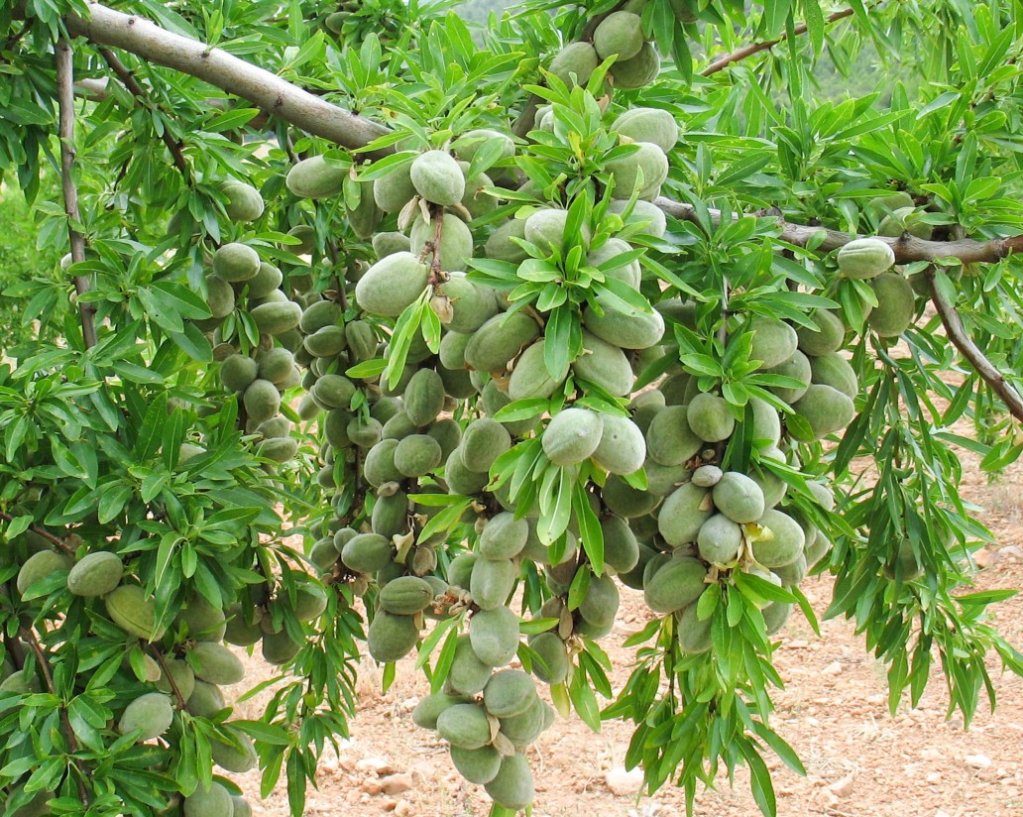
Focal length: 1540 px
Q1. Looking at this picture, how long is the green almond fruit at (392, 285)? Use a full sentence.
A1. From one end to the other, the green almond fruit at (392, 285) is roughly 0.036 m.

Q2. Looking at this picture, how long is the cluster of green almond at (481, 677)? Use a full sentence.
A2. From one end to the other, the cluster of green almond at (481, 677) is roughly 0.152 m.

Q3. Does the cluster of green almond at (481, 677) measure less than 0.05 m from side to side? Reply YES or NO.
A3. NO

